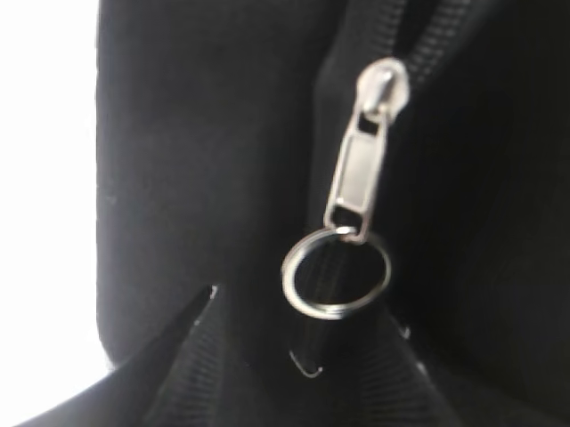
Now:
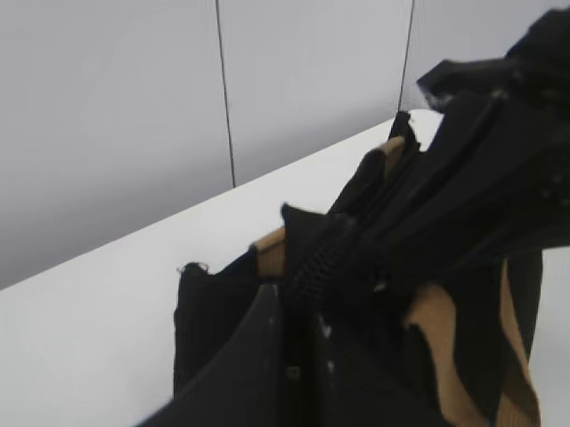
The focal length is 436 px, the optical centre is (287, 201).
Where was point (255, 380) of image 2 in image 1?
on the gripper
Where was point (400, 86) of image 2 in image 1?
out of view
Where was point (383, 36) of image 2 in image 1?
out of view
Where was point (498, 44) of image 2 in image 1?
out of view
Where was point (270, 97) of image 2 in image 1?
out of view
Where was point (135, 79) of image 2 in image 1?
out of view
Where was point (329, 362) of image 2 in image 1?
on the gripper
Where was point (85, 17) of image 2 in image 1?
out of view
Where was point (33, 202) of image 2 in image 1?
out of view
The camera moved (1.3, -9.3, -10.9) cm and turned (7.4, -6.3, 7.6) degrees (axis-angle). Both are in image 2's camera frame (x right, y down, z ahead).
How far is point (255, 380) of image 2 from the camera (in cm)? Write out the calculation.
In image 1: it moves with the camera, so can't triangulate
Depth ≈ 7.4 cm
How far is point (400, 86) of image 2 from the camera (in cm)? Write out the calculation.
In image 1: out of view, so can't triangulate
Depth ≈ 84.7 cm
